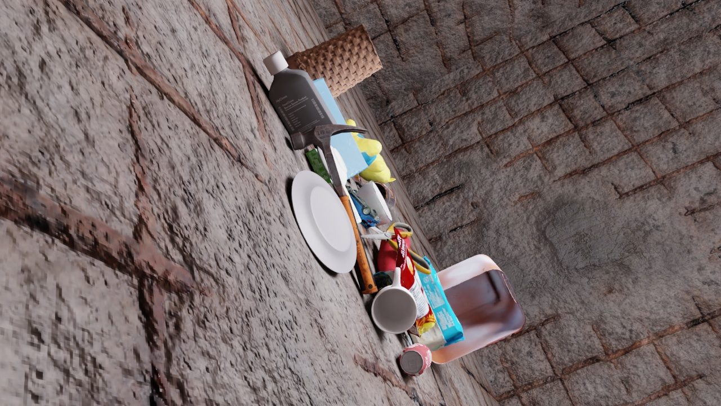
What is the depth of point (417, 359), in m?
0.957
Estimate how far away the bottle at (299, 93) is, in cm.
95.3
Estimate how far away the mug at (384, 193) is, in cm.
149.0
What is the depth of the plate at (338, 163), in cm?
104.1
